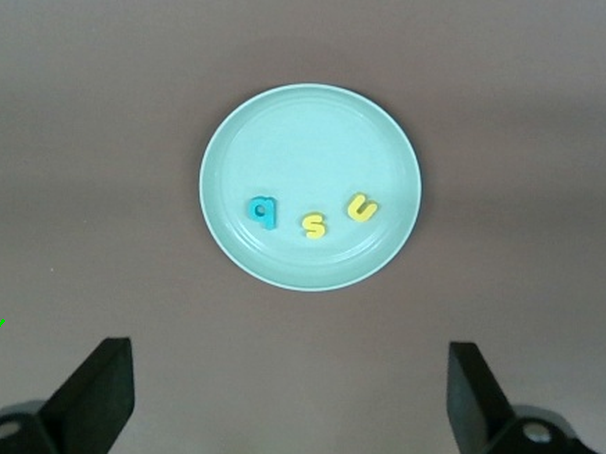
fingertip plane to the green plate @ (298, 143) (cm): 33
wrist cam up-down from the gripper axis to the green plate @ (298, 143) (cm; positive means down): -3
